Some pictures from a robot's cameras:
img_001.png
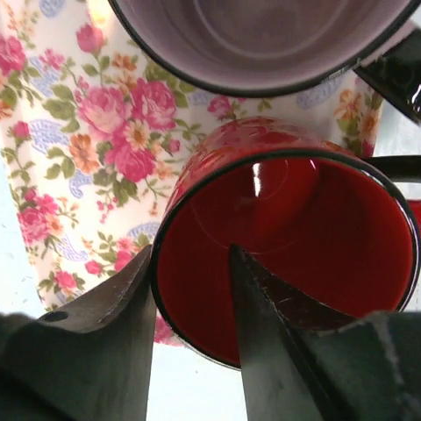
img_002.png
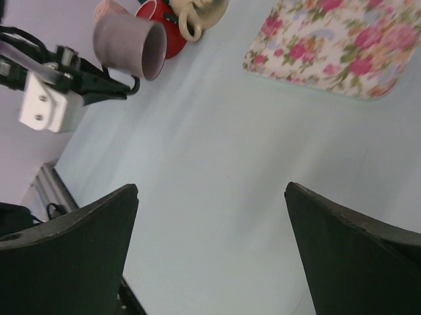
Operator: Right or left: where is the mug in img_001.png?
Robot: right
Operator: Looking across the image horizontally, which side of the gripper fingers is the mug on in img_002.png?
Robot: left
